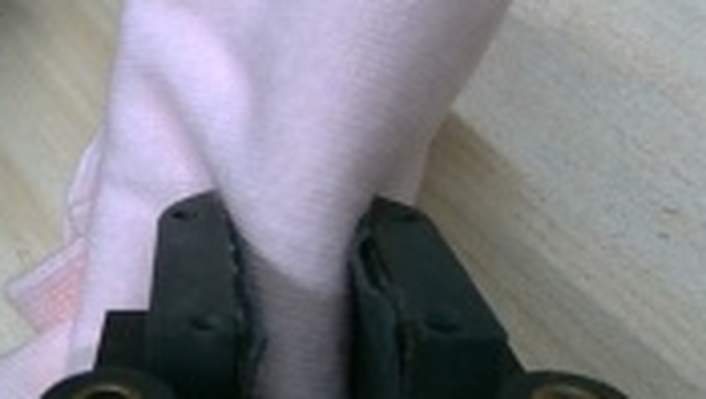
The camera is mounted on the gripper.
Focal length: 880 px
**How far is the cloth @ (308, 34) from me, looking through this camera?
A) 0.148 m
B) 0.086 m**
B) 0.086 m

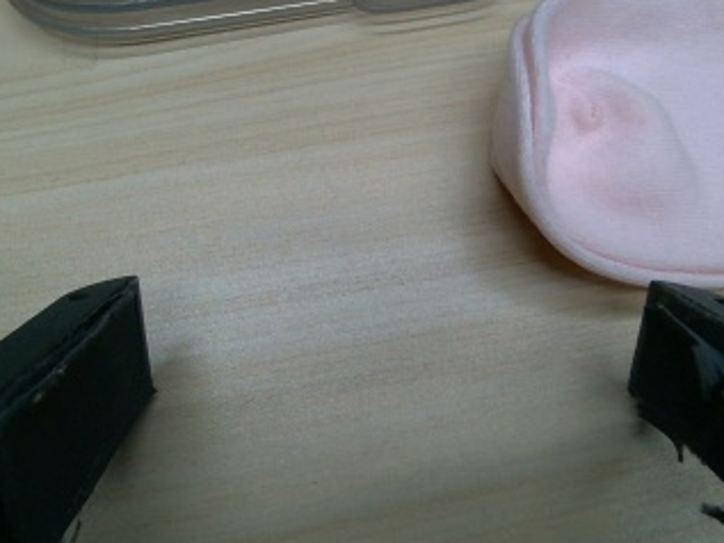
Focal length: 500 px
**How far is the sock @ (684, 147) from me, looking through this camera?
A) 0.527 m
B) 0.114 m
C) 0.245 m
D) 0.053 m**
B) 0.114 m

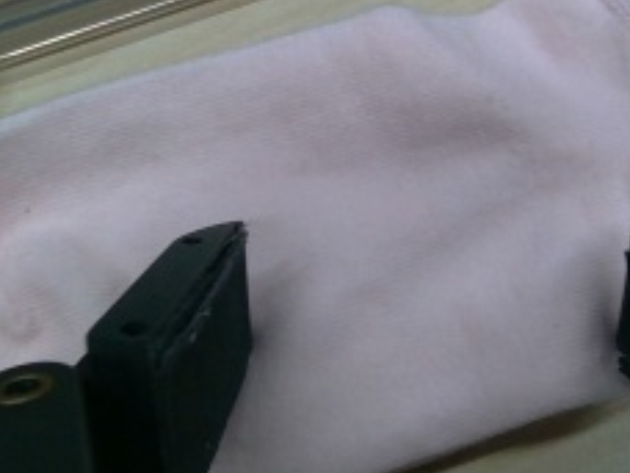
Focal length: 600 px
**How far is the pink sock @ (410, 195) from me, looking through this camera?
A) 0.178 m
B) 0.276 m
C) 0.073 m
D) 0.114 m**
D) 0.114 m

